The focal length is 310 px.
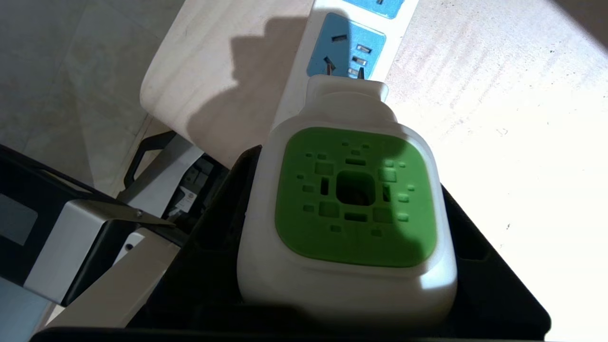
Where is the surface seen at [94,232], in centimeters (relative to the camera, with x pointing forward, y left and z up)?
(38.8, 26.6, -7.9)

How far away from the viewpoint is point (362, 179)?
8.1 centimetres

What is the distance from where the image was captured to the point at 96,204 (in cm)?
40.2

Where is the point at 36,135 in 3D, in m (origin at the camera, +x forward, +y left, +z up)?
(1.085, 0.948, 0.124)

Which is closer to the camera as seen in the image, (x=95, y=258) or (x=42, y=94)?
(x=95, y=258)

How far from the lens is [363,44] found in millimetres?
160

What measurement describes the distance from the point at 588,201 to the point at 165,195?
844mm

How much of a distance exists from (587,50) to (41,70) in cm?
137.0

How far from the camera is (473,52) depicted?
0.19 m

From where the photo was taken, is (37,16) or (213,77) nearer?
(213,77)

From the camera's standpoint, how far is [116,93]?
1.02 meters

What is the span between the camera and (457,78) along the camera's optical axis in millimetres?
191

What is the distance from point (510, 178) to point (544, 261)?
0.07 meters

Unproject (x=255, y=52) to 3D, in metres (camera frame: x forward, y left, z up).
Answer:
(0.200, 0.031, 0.077)

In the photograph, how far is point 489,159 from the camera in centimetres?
20.1

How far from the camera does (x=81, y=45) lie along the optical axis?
0.98 m

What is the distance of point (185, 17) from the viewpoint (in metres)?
0.19

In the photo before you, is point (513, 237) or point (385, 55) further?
point (513, 237)

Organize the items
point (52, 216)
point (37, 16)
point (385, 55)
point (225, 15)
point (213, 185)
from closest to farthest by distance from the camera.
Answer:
1. point (385, 55)
2. point (225, 15)
3. point (52, 216)
4. point (213, 185)
5. point (37, 16)

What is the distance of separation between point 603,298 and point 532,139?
0.13m

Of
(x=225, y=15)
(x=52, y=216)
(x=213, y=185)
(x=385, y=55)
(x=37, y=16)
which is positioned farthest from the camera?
(x=37, y=16)

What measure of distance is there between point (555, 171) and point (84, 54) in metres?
1.24

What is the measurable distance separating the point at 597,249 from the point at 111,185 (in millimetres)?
1272
